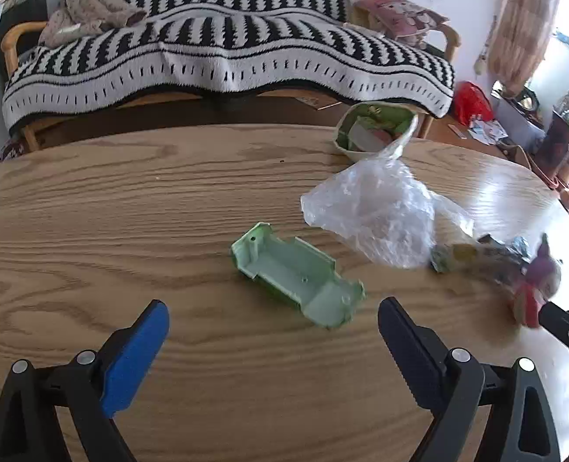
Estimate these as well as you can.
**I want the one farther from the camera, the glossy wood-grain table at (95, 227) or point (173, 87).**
point (173, 87)

